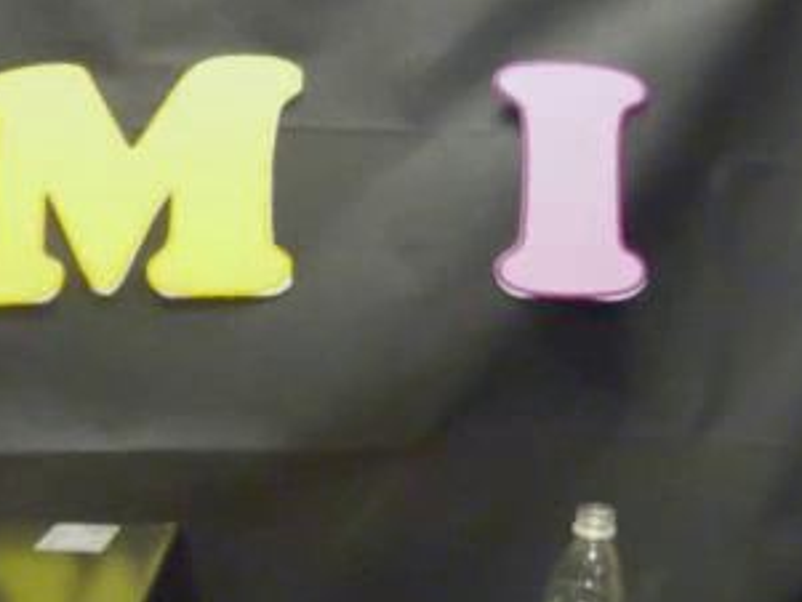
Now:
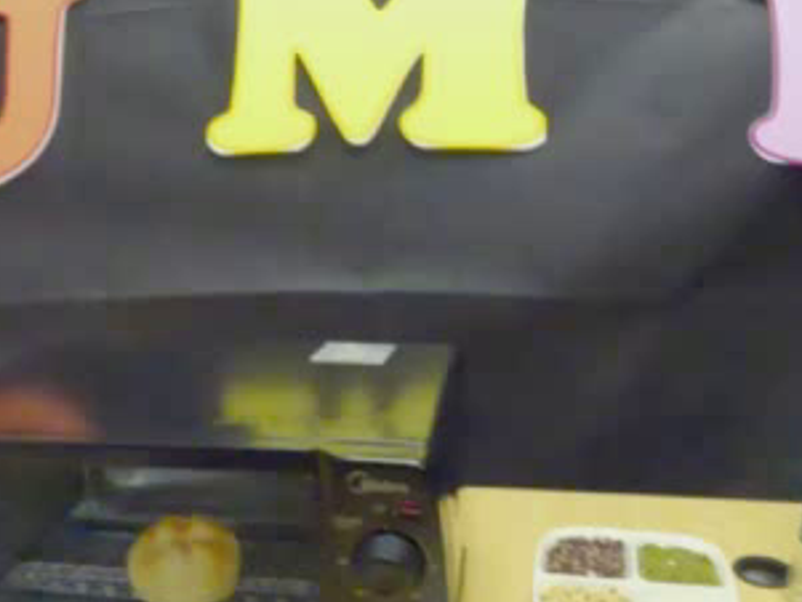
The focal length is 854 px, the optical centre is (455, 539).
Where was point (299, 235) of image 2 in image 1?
[47, 391]
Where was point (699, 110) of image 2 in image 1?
[445, 245]
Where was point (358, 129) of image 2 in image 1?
[105, 277]
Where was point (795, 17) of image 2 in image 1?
[547, 138]
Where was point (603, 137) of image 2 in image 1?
[347, 279]
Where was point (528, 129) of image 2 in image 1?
[274, 273]
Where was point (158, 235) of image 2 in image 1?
out of view
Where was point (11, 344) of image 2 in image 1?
out of view
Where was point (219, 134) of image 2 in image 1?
out of view
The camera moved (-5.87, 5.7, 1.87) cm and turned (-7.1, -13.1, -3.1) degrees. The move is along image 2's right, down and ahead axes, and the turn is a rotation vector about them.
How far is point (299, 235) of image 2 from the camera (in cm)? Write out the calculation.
In image 1: (47, 391)
Lens distortion: too large to triangulate
Depth by eye ≈ 81.8 cm
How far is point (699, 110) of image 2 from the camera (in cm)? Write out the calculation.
In image 1: (445, 245)
Lens distortion: too large to triangulate
Depth by eye ≈ 74.9 cm
